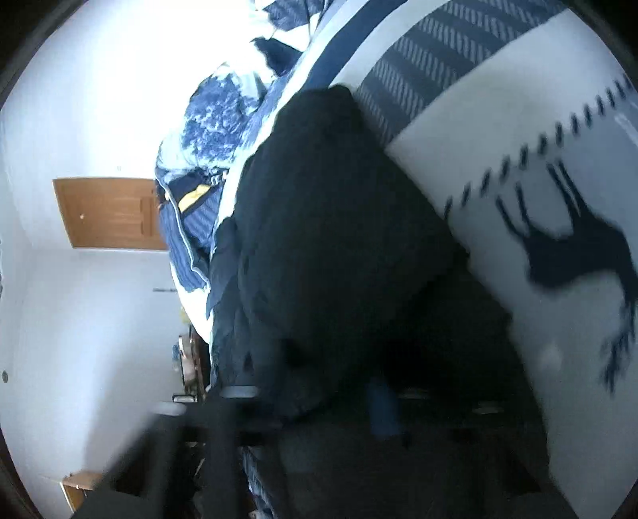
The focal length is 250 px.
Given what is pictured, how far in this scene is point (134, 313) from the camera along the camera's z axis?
185.4 cm

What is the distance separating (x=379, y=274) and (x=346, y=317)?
2.2 centimetres

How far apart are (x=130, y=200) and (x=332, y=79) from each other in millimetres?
2306

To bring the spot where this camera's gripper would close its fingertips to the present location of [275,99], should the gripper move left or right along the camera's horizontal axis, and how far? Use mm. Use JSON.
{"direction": "left", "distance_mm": 97}

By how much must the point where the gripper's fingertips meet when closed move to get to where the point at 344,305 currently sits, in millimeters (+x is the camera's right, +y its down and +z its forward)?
(8, -26, -27)

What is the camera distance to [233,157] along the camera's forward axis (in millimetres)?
656

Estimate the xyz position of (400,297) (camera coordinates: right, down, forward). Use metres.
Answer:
(0.031, 0.007, 0.096)

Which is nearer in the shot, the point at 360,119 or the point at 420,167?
the point at 420,167

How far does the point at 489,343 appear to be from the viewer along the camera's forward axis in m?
0.082

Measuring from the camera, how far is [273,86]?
1.333ft

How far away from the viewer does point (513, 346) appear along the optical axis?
0.265ft

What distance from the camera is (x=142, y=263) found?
84.31 inches

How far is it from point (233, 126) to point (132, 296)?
7.401ft

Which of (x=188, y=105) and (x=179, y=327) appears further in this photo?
(x=179, y=327)

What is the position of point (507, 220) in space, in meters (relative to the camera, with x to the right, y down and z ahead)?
(0.086, -0.028, 0.089)

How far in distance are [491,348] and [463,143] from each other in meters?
0.108

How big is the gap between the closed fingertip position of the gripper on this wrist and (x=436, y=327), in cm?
6.0

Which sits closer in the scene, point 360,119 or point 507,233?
point 507,233

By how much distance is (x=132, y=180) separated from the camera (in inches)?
57.87

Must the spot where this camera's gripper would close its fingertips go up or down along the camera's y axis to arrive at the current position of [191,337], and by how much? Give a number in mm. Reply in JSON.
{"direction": "down", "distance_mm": 416}

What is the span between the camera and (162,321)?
6.472 ft

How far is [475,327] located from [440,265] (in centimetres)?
3.1

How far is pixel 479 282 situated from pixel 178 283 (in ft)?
4.253

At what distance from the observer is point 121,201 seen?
1.584m

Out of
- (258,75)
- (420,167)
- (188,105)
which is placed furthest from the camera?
(188,105)

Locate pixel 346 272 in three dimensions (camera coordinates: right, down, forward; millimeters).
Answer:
(10, -3, 107)

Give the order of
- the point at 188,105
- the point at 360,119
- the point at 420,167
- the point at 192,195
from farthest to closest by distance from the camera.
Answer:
the point at 192,195, the point at 188,105, the point at 360,119, the point at 420,167
